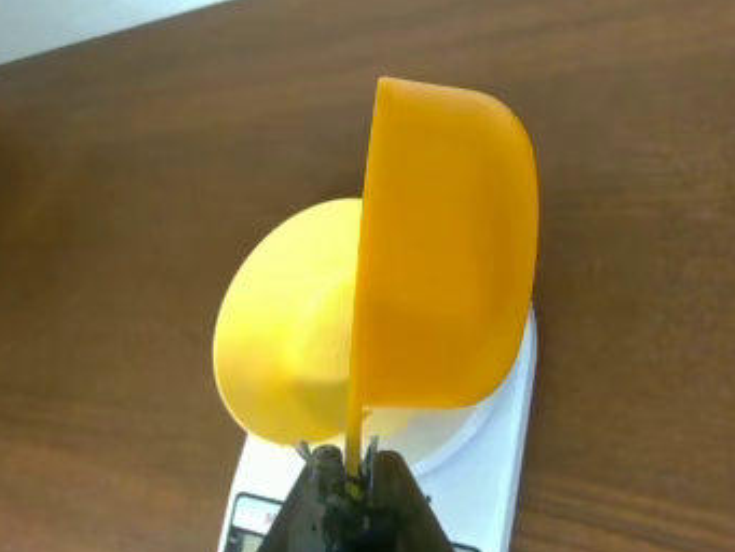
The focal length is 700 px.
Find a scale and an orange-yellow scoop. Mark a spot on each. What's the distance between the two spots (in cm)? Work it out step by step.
Scale: at (462, 445), depth: about 31.8 cm
Orange-yellow scoop: at (451, 199), depth: about 9.6 cm
Gap across the image: about 10.7 cm
Depth gap = 31.8 - 9.6 = 22.2 cm
Straight-line distance = sqrt(gap across the image^2 + depth gap^2) = sqrt(10.7^2 + 22.2^2) = 24.6 cm
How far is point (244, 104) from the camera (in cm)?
57.6
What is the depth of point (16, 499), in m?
0.490
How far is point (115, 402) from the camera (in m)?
0.485
